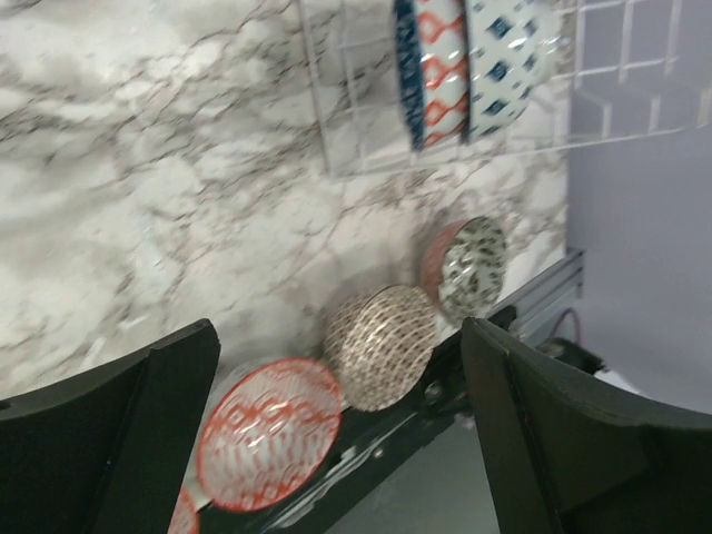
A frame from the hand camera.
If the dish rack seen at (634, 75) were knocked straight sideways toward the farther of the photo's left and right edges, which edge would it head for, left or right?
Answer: Left.
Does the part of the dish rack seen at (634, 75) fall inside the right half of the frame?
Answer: Yes.
